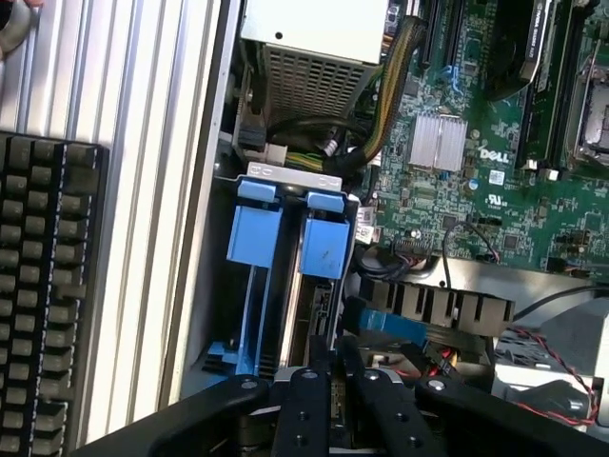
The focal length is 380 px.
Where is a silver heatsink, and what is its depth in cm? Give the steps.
Location: (439, 138)
Edges: (434, 169), (442, 116)
Span in pixels = √((442 − 434)² + (169 − 116)²) = 54 px
Actual span ≈ 4.5 cm
Depth = focal length × actual span / span in pixels = 380 × 4.5 / 54 = 31.7 cm
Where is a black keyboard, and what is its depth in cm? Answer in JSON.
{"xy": [51, 178], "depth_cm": 28.8}
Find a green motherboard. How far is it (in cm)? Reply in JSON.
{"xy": [546, 224], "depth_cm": 32.9}
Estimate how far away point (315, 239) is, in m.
0.177
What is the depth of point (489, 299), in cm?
25.0
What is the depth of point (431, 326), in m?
0.248
